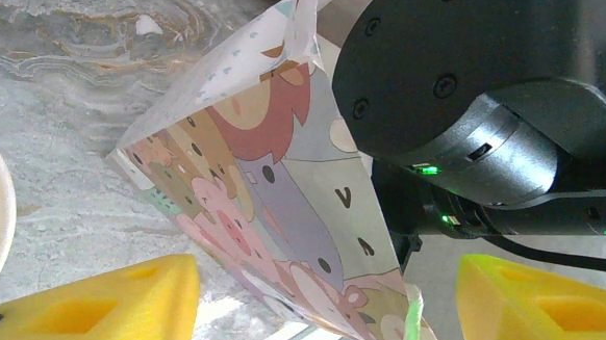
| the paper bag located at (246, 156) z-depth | 157 mm |
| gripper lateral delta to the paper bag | 31 mm left |
